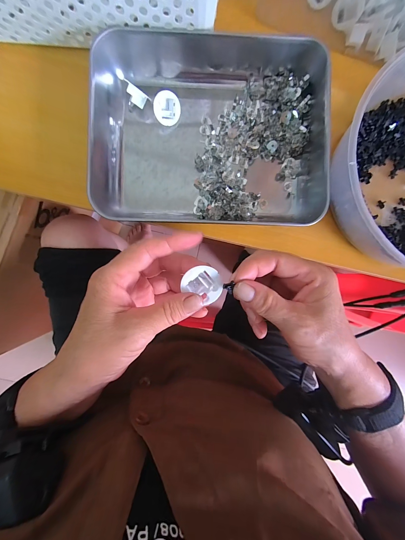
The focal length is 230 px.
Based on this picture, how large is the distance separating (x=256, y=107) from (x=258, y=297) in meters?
0.25

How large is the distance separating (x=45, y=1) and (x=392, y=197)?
1.399 feet

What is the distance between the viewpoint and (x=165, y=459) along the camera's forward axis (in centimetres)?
14.7

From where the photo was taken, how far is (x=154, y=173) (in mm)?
281

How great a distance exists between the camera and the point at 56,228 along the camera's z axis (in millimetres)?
349

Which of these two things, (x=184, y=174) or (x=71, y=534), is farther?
(x=184, y=174)

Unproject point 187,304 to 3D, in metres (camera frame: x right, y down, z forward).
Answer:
(-0.011, 0.026, 0.172)

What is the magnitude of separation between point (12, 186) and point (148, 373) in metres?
0.27

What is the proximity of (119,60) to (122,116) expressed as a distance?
0.06 meters

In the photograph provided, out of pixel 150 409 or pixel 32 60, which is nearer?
pixel 150 409

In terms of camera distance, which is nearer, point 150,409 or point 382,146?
point 150,409

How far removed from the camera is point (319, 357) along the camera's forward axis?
0.564ft

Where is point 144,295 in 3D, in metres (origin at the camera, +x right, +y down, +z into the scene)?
(-0.051, 0.022, 0.201)

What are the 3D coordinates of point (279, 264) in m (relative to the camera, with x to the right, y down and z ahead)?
(0.060, -0.005, 0.178)

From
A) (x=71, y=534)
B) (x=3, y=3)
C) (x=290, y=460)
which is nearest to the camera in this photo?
(x=71, y=534)

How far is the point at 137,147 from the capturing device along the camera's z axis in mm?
279

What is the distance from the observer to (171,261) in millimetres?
192

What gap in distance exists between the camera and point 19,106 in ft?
0.87

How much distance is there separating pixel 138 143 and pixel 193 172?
0.248 ft

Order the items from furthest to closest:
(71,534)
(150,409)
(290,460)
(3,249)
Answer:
(3,249) → (150,409) → (290,460) → (71,534)

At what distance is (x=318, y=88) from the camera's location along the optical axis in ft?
0.85

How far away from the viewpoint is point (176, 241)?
17.2cm

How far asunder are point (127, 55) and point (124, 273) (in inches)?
10.34
